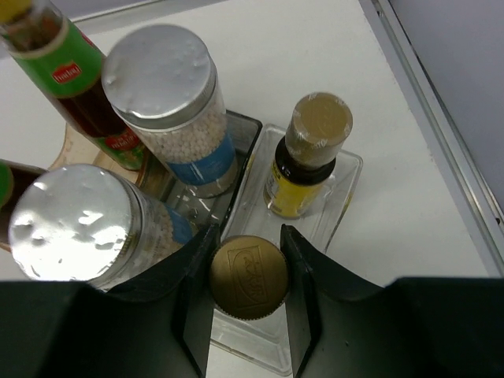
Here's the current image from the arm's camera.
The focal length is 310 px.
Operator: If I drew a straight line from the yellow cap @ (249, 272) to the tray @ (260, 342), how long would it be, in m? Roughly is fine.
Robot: 0.18 m
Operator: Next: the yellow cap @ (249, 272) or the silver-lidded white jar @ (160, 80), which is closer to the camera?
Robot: the yellow cap
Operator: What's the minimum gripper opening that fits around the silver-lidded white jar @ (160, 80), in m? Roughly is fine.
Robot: 0.06 m
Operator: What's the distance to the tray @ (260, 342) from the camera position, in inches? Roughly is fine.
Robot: 10 in
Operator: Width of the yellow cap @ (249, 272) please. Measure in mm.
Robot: 26 mm
